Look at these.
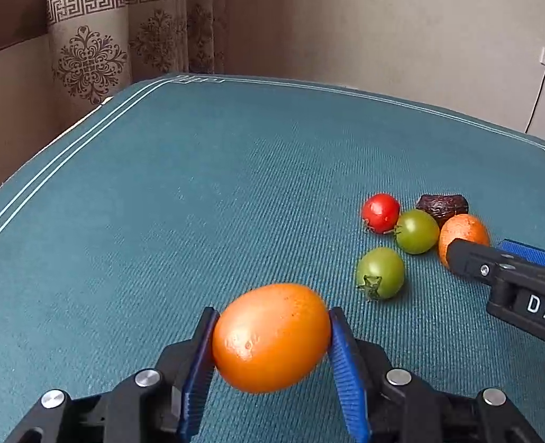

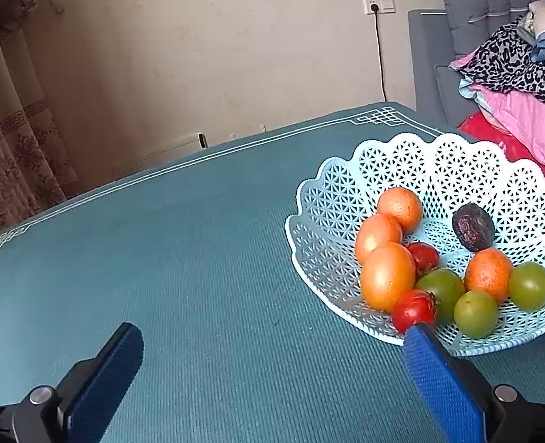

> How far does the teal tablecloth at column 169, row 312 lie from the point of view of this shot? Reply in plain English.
Maybe 24.8 cm.
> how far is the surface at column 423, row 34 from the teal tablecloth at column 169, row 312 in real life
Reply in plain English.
That's roughly 166.9 cm.
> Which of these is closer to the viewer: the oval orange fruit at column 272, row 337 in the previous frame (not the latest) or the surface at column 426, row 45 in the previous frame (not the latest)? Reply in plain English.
Closer: the oval orange fruit at column 272, row 337 in the previous frame (not the latest)
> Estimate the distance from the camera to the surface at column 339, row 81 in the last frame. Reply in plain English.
Maybe 143.8 cm.
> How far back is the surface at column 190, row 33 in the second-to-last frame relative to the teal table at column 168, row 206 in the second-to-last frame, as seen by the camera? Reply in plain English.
By about 65.8 cm.
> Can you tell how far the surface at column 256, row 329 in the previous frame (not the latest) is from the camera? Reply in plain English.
I'd say 10.0 cm.
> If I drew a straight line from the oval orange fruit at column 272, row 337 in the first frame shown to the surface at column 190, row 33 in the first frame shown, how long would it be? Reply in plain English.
~104.4 cm
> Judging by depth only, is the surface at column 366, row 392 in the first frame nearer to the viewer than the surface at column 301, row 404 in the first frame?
yes
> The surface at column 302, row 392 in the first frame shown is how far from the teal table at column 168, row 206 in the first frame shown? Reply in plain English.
~15.8 cm
